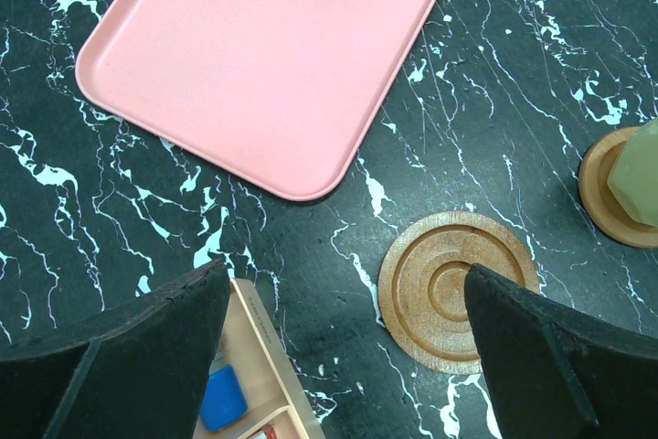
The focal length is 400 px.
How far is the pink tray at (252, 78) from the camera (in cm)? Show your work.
Actual span ≈ 21.6 cm
Opposite edges: (90, 100), (381, 100)
Span in the image = 381 - 90 = 291 px
Distance from the camera = focal length × actual span / span in the image = 400 × 21.6 / 291 = 29.7 cm
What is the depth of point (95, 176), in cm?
29.0
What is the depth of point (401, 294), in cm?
26.6
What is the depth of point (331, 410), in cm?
26.2
